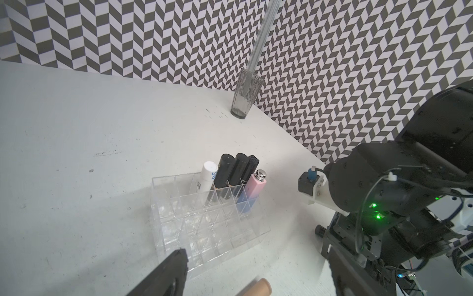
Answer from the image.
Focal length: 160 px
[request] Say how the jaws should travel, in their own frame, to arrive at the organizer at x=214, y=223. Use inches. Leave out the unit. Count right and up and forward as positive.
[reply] -2.3, -4.8, 5.2
